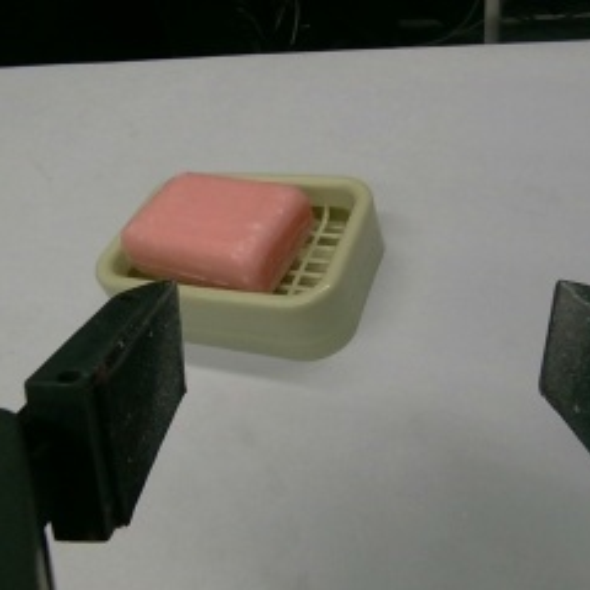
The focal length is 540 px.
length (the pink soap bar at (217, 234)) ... 8.0 centimetres.
